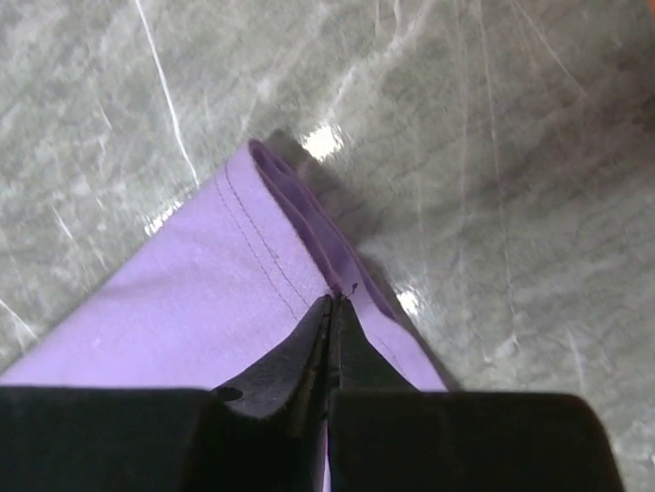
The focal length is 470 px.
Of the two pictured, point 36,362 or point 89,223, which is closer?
point 89,223

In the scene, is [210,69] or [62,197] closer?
[210,69]

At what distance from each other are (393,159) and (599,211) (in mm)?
79

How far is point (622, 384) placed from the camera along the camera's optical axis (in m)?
0.18

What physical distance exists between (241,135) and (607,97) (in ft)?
0.45

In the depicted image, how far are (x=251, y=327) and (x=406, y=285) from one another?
0.247 ft

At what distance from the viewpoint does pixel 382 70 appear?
0.561 feet

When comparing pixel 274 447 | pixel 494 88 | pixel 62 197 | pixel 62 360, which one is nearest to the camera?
pixel 274 447

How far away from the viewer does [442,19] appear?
0.16 metres

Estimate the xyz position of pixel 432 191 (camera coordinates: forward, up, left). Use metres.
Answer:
(0.180, 0.021, -0.041)

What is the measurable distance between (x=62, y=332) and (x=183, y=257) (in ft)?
0.28

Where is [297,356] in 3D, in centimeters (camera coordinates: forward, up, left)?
(9.6, -2.3, 0.6)

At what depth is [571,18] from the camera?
0.15 meters

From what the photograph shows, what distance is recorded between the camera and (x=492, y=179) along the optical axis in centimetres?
17.3

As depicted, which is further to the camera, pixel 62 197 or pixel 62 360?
pixel 62 360

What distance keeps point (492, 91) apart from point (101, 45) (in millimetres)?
155

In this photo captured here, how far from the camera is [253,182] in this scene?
18.8 cm

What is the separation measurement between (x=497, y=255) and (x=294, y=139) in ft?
0.30

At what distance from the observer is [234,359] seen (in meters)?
0.23

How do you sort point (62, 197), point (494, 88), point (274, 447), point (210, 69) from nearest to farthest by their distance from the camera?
point (274, 447), point (494, 88), point (210, 69), point (62, 197)

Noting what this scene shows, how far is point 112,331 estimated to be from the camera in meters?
0.24

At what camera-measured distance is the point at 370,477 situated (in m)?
0.03

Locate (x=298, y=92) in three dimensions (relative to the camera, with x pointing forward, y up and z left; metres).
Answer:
(0.181, 0.059, 0.011)
